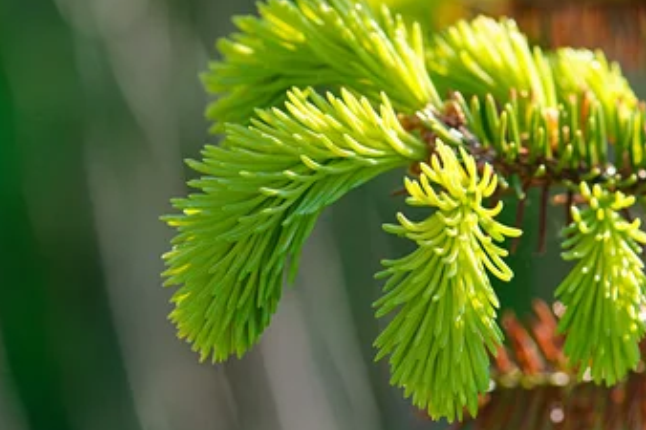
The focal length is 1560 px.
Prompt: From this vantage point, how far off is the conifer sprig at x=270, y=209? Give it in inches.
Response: 9.3

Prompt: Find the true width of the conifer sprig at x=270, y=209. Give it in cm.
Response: 2.0

